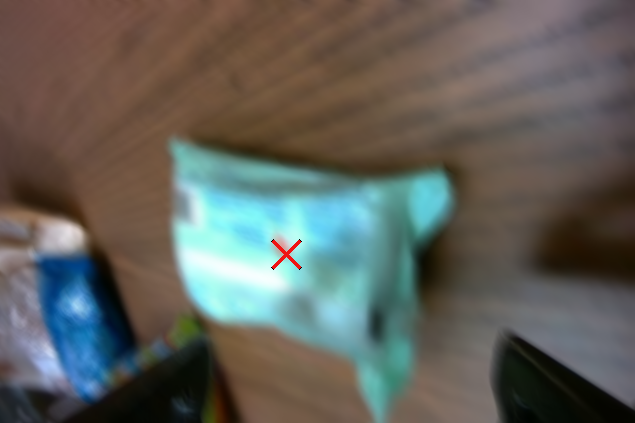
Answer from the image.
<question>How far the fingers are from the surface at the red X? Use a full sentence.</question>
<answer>The gap from the gripper tips to the surface at the red X is around 3.8 cm.</answer>
